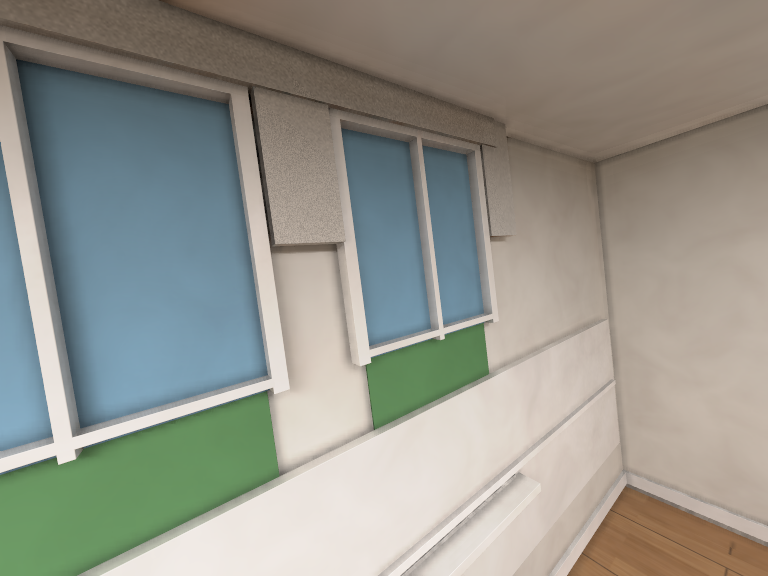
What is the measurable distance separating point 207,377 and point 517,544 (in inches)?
67.19

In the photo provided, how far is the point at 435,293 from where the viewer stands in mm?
1163

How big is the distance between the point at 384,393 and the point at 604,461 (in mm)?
2298

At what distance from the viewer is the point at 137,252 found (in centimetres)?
68.0

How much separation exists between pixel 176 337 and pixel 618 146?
110.00 inches

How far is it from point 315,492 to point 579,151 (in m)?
2.54

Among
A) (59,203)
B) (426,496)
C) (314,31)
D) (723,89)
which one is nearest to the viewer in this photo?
(59,203)

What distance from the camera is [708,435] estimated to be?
1.99 metres

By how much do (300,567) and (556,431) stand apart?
1495mm

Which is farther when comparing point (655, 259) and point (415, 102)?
point (655, 259)

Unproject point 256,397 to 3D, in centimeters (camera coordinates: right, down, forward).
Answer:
(-36.8, 31.6, 81.7)

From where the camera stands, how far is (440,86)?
43.62 inches

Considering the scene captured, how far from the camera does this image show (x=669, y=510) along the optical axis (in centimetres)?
217.0

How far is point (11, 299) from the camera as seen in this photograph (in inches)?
22.39

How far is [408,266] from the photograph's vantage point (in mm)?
1151

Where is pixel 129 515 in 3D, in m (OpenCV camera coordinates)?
(-0.590, 0.527, 0.657)

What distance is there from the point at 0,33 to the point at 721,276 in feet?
10.65

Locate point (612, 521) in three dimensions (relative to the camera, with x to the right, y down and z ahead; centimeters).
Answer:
(172.6, 176.4, 214.0)

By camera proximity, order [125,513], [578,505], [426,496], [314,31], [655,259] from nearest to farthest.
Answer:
[125,513] < [314,31] < [426,496] < [578,505] < [655,259]

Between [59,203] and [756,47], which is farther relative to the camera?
[756,47]

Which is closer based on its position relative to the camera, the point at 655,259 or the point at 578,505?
the point at 578,505

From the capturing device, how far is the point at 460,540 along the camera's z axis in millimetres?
1139

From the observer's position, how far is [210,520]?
71.0 centimetres
